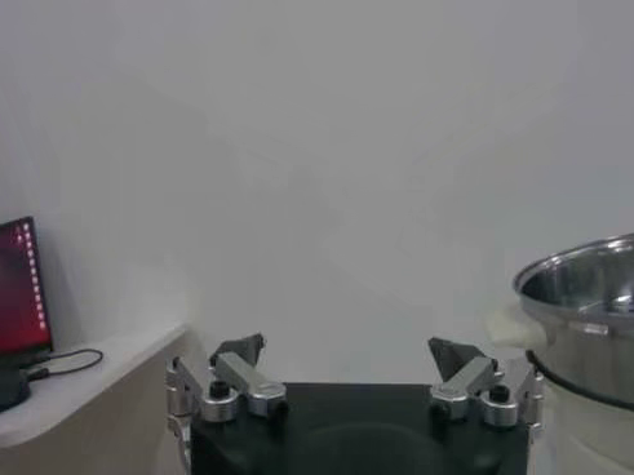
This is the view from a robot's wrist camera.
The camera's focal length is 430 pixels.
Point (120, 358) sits 0.641 m from the camera.
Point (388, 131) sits 0.671 m from the camera.
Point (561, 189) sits 0.622 m from the camera.
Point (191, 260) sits 0.771 m from the camera.
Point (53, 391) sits 0.551 m from the camera.
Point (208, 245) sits 0.761 m from the camera.
